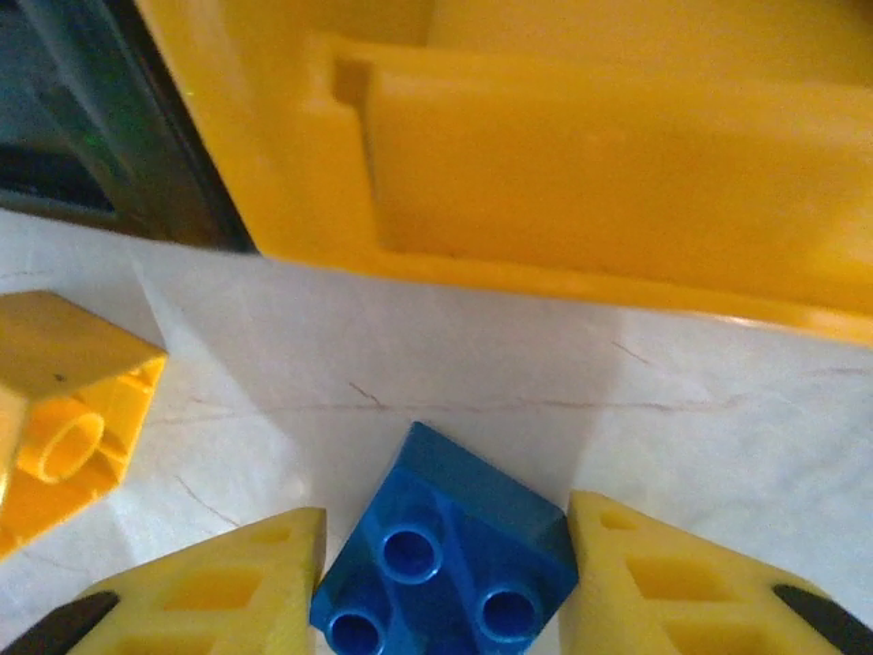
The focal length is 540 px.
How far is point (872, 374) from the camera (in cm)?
8.5
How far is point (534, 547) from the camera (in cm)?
7.7
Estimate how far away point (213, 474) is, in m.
0.106
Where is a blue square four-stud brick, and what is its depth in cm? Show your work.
Location: (456, 565)
Edge pixels: (357, 525), (539, 631)
Span in pixels = √((539 - 357)² + (631 - 525)²) = 211 px
True span ≈ 3.0 cm
Distance from the camera = focal length × true span / span in pixels = 540 × 3.0 / 211 = 7.7 cm
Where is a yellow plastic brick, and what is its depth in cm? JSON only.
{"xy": [77, 375], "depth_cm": 8.3}
